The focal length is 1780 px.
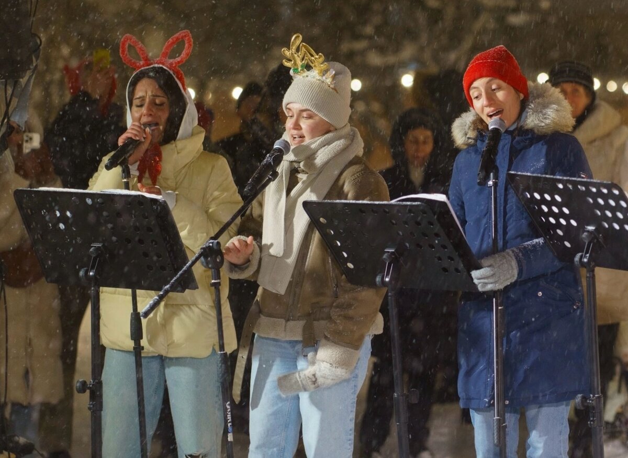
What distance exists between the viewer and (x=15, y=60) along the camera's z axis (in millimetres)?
7539

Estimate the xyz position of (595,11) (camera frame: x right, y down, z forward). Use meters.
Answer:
(1.32, -1.02, 8.33)

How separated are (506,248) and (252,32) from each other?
3223 mm

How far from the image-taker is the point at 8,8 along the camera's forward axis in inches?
297

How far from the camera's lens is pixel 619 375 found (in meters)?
8.46

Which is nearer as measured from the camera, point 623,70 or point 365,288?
point 365,288

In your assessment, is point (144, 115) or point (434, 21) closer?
point (144, 115)

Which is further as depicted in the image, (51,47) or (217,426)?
(51,47)

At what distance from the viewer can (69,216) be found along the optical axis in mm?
5371

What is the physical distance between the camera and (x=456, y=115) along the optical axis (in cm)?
848

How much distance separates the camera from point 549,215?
198 inches

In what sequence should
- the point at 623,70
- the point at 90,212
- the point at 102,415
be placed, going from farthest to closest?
the point at 623,70 → the point at 102,415 → the point at 90,212

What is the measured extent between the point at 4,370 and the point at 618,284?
2989 mm

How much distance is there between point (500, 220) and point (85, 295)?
135 inches

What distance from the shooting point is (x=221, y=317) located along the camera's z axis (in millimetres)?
5367

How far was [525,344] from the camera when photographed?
5672 mm

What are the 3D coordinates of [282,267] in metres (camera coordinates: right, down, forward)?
(-0.10, 0.12, 5.68)

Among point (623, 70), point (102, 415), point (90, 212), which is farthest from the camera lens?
point (623, 70)

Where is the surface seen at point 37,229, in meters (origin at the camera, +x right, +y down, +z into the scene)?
(-0.85, 0.00, 5.47)

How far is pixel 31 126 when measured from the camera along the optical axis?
848 cm

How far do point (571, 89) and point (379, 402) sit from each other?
178 cm

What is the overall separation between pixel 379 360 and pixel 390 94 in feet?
4.22

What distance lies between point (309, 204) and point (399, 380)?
0.55 m
